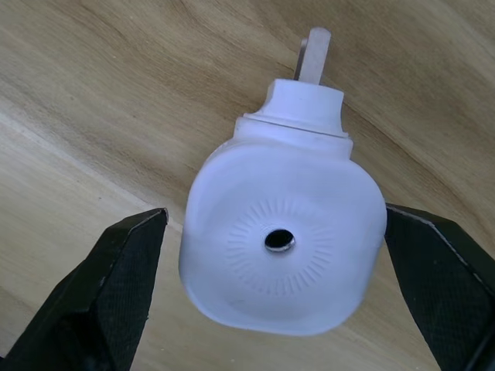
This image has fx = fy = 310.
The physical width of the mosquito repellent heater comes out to 0.05m.
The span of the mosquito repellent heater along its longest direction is 0.09m.
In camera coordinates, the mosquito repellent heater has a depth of 0.09m.
